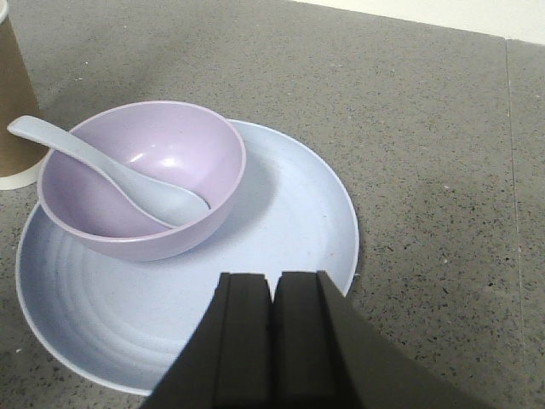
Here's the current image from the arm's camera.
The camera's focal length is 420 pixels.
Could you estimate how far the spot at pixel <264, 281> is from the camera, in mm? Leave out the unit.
106
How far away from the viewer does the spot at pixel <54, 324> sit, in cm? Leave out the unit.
24.9
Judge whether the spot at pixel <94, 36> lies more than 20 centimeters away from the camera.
Yep.
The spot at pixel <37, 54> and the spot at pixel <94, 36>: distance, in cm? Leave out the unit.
6.8
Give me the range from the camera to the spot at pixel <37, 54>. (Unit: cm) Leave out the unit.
47.8
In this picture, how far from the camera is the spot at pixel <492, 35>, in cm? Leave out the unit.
53.7
